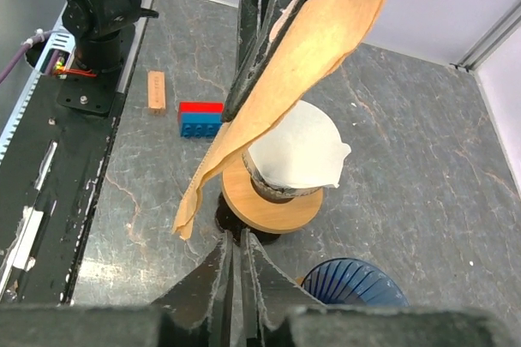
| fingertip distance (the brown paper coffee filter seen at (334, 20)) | 87 millimetres |
